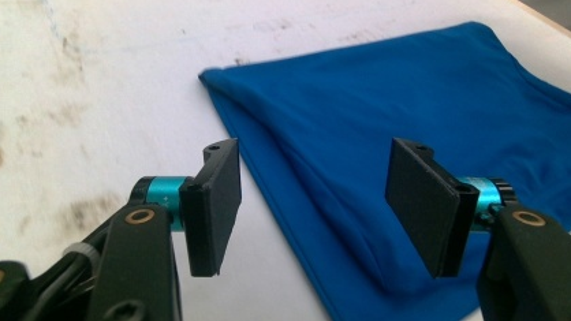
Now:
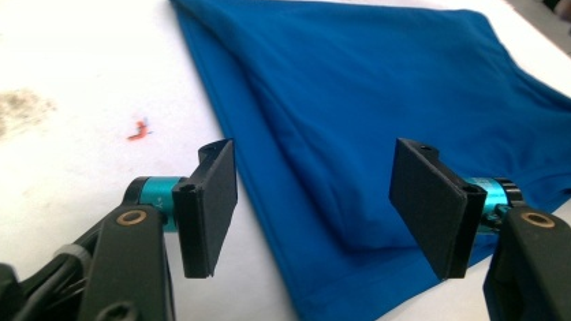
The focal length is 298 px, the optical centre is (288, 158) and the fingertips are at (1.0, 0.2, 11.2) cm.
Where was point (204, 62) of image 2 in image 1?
[240, 137]
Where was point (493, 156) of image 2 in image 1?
[513, 175]
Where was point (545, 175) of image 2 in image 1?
[567, 187]
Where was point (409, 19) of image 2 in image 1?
[414, 46]
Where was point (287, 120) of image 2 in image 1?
[319, 181]
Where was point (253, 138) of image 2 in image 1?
[292, 202]
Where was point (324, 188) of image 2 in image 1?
[360, 241]
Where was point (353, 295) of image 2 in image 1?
out of view
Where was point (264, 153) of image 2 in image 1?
[303, 215]
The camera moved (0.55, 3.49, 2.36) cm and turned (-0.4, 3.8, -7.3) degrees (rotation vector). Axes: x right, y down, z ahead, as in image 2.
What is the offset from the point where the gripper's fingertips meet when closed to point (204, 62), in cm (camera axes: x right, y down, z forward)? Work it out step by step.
Same point in image 1: (240, 137)
Lens distortion: small
Corrected for the turn = (240, 137) rotated by (0.4, -3.8, 7.3) degrees = (223, 127)
Shift in y = 127 - 62 = 65 px
Pixels from centre = 127 - 158 = -31 px
Depth = (focal length * move down - pixels from centre * move ahead) / shift = (298 * 3.49 - (-31) * 2.36) / 65 = (1040.02 - (-73.16)) / 65 = 1113.18 / 65 = 17.1 cm
Right of the camera = (x - centre x) * depth / focal length = (204 - 288) * 17.1 / 298 = -4.8 cm
Down from the camera = (y - centre y) * depth / focal length = (62 - 158) * 17.1 / 298 = -5.5 cm
Offset = (right, down, depth) - fingertips = (-4.8, -5.5, 17.1) - (1.0, 0.2, 11.2) = (-5.8, -5.7, 5.9) cm
If I closed now, would that point be between the fingertips? no
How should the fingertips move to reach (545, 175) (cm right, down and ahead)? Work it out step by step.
Same point in image 1: (567, 187)
Lens distortion: small
Corrected for the turn = (567, 187) rotated by (0.4, -3.8, 7.3) degrees = (526, 215)
Shift in y = 215 - 175 = 40 px
Pixels from centre = 215 - 158 = 57 px
Depth = (focal length * move down - pixels from centre * move ahead) / shift = (298 * 3.49 - 57 * 2.36) / 40 = (1040.02 - 134.52) / 40 = 905.5 / 40 = 22.6 cm
Right of the camera: about 19.8 cm
Down from the camera: about 1.3 cm
Offset = (right, down, depth) - fingertips = (19.8, 1.3, 22.6) - (1.0, 0.2, 11.2) = (18.8, 1.1, 11.4) cm
If I closed now, would that point be between the fingertips? no
